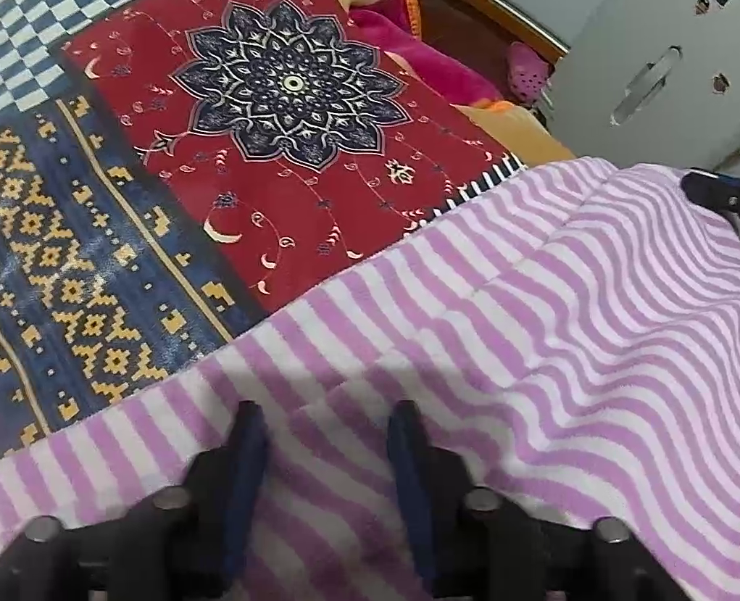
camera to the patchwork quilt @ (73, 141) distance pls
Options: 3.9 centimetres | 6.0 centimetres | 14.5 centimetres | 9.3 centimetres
14.5 centimetres
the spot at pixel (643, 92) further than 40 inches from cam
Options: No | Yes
No
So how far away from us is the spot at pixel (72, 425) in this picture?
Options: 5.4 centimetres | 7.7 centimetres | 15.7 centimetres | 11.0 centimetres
11.0 centimetres
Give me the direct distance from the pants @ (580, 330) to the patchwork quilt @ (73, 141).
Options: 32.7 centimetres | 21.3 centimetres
21.3 centimetres
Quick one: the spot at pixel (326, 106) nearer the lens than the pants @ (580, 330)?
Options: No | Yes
No
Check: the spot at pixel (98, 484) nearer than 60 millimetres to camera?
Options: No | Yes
No
